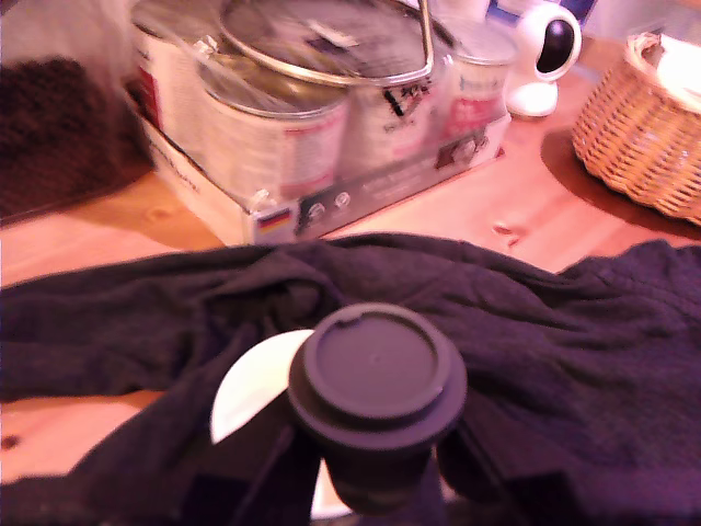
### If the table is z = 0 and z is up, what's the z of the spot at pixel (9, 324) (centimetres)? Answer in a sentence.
It's 1.9 cm up.

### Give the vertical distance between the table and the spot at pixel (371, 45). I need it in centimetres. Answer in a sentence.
It's 12.0 cm up.

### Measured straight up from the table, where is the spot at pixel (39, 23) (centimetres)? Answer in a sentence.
Its height is 10.1 cm.

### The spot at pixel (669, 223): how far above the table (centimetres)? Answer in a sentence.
Its height is 0.0 cm.

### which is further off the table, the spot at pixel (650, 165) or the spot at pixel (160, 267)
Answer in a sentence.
The spot at pixel (650, 165) is higher.

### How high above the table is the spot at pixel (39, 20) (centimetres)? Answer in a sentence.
It's 10.3 cm up.

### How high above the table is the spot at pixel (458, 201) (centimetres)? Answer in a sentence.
Its height is 0.0 cm.

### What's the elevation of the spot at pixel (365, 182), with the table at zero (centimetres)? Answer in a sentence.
It's 4.3 cm up.

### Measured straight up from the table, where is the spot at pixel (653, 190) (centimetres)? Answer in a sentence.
Its height is 2.9 cm.

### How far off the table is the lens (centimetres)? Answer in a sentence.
The camera is at 27.3 cm.

